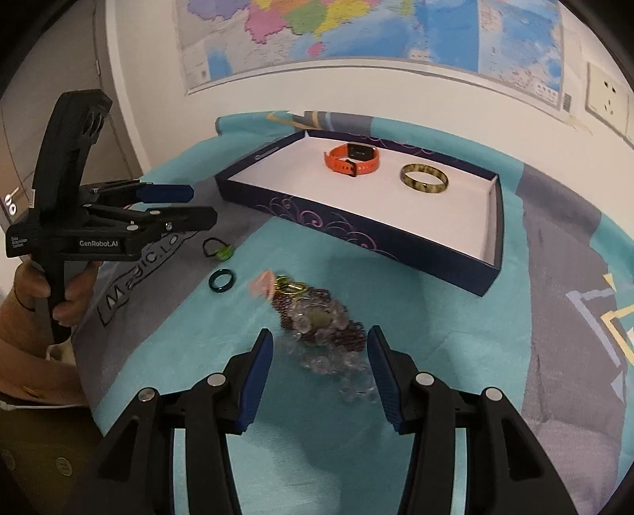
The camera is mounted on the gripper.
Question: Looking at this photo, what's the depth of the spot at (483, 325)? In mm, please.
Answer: 138 mm

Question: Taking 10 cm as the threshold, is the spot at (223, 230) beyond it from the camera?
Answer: yes

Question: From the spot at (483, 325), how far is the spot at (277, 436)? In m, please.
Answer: 0.149 m

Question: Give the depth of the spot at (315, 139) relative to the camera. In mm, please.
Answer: 345 mm

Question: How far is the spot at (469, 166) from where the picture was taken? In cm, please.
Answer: 24.2 cm

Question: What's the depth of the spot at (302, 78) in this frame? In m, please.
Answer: 0.355 m

